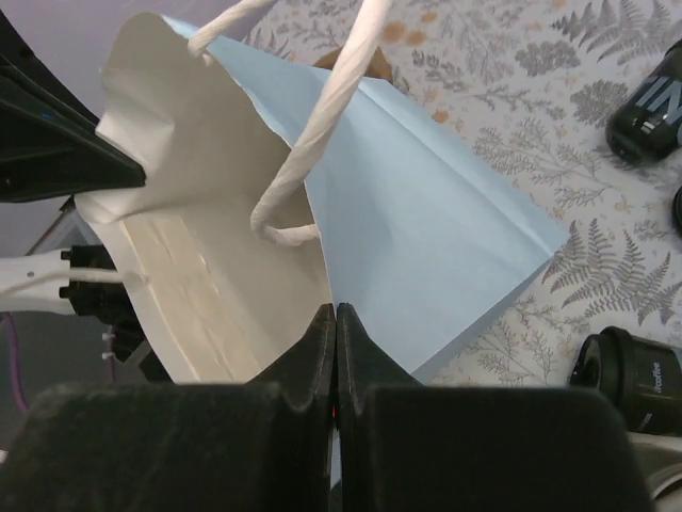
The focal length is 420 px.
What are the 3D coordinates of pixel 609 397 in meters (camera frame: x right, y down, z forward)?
(0.206, 0.105, 0.319)

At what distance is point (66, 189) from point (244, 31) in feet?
2.056

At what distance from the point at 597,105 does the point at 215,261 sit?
0.467 meters

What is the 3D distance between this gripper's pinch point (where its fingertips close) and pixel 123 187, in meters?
0.152

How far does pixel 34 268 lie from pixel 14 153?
31.1 centimetres

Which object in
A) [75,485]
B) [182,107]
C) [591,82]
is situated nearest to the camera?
[75,485]

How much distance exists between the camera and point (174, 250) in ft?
0.758

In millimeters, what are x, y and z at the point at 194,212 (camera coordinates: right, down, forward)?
(-86, -28, 243)

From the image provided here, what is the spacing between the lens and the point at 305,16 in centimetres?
69.0

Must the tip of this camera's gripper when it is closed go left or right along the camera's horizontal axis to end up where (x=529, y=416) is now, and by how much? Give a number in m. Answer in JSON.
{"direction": "right", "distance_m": 0.016}

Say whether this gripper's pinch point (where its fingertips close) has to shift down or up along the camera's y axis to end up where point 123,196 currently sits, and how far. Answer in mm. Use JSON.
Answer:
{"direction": "up", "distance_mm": 54}

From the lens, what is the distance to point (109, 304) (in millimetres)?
487

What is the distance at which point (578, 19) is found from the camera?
1.686ft

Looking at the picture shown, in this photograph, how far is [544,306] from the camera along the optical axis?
427mm

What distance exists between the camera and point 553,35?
0.519m

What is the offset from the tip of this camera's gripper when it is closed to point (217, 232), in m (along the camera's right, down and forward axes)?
(-0.071, -0.036, 0.095)

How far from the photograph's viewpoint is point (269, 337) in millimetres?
226

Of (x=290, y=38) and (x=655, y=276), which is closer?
(x=655, y=276)

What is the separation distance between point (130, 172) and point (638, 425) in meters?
0.391

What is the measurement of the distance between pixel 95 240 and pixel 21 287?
26.7 centimetres

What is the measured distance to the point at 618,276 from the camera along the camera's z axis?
1.351 feet

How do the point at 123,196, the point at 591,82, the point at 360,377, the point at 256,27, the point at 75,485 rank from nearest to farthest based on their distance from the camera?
the point at 75,485, the point at 360,377, the point at 123,196, the point at 591,82, the point at 256,27

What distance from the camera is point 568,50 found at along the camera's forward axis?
50.6cm

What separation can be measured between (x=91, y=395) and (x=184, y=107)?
0.206 meters

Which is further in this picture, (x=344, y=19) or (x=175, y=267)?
(x=344, y=19)

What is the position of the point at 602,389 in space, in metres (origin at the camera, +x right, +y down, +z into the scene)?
(0.204, 0.101, 0.323)

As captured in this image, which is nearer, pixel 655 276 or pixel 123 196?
pixel 123 196
